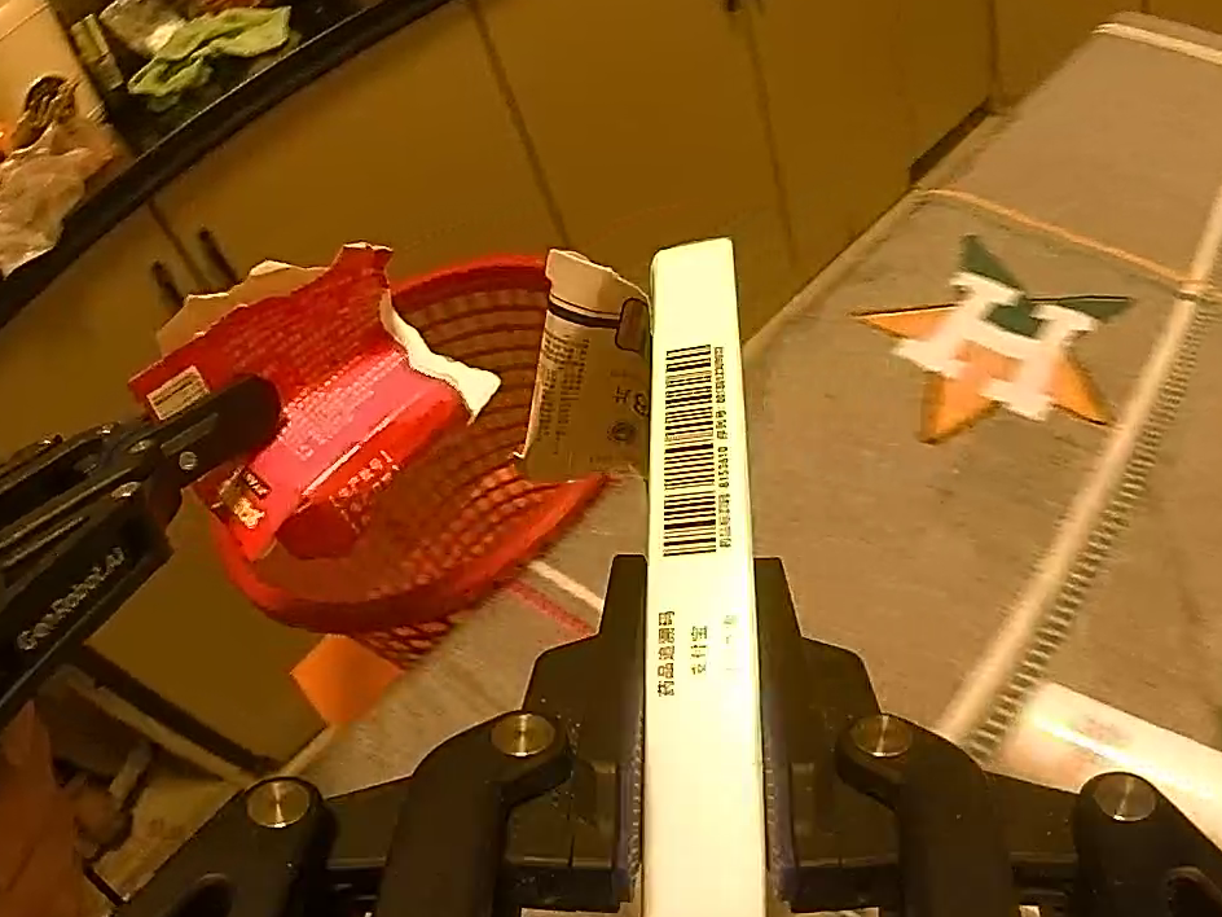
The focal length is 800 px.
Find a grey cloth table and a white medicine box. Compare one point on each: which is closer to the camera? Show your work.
Grey cloth table: at (1152, 385), depth: about 25.1 cm
White medicine box: at (700, 514), depth: about 10.5 cm
Comparison: 10.5 < 25.1
Closer: white medicine box
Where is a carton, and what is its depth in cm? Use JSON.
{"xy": [339, 412], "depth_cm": 21.5}
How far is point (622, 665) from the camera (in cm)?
9.1
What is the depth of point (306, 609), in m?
0.255
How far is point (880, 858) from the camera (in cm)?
6.3
